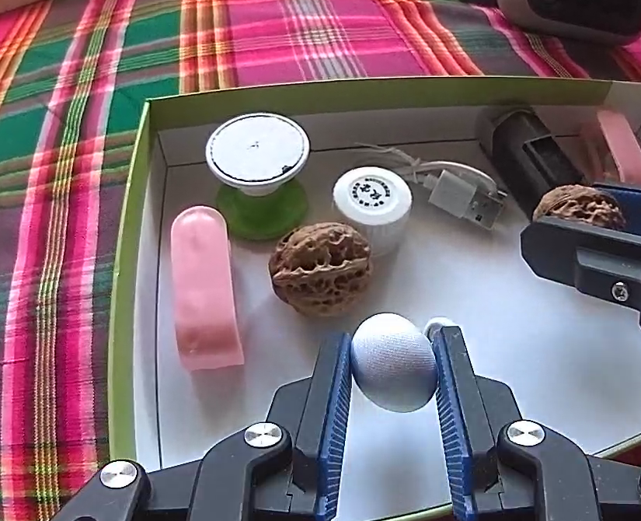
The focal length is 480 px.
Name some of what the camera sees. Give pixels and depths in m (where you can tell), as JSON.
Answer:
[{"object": "white cap", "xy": [373, 197], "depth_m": 0.158}, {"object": "pale blue-grey rounded knob", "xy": [394, 376], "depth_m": 0.108}, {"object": "USB cable", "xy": [459, 193]}, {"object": "pink clip", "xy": [207, 290], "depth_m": 0.132}, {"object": "brown walnut", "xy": [581, 206], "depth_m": 0.128}]

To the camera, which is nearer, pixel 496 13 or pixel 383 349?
pixel 383 349

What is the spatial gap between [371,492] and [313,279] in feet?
0.207

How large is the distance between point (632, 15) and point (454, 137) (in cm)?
18.3

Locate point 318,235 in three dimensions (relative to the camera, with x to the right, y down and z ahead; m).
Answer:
(0.000, -0.007, 0.137)

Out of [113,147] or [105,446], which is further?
[113,147]

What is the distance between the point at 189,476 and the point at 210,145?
10.6 cm

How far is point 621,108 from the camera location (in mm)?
191

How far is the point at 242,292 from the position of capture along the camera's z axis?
0.158m

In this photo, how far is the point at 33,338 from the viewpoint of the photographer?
14.9cm

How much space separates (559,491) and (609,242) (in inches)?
2.88

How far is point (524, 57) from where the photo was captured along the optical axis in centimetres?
24.9

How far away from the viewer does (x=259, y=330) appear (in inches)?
5.94

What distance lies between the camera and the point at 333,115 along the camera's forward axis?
0.586 ft

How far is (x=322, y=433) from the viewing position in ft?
0.276

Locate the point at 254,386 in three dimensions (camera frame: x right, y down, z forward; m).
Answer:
(-0.020, 0.038, 0.141)

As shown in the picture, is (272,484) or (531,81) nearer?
(272,484)

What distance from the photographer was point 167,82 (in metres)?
0.224
